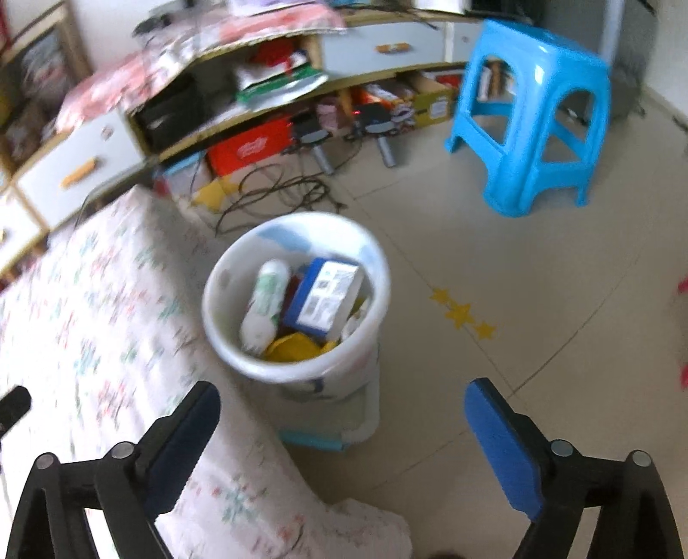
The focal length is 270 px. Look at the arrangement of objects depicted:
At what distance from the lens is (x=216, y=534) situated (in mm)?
161

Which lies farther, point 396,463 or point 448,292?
point 448,292

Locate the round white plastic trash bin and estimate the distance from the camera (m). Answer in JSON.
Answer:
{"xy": [241, 360], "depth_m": 0.253}

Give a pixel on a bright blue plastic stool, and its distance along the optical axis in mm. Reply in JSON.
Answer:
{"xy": [537, 99], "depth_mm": 476}

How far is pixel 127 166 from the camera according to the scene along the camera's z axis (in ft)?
2.064

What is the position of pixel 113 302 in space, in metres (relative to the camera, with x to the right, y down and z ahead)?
(-0.270, 0.015, 0.285)

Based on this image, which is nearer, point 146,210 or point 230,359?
point 230,359

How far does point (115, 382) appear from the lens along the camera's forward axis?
233 millimetres

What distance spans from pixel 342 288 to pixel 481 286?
40.2 cm

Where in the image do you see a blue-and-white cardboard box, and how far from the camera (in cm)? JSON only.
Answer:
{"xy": [324, 297], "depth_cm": 33.3}

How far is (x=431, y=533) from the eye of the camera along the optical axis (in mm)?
370

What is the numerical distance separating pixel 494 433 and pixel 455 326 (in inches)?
20.39

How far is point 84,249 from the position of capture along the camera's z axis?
1.112ft

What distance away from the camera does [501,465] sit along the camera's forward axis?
0.230ft

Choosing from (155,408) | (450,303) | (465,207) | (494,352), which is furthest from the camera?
(465,207)

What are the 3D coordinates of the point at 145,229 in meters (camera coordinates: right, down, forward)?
(-0.266, -0.080, 0.343)

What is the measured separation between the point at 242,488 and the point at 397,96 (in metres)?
1.101

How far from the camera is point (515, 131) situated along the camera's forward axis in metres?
0.574

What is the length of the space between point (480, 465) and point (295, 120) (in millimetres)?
997

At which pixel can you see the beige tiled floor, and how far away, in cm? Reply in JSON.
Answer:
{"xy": [537, 275], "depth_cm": 61.0}

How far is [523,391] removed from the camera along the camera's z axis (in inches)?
18.87
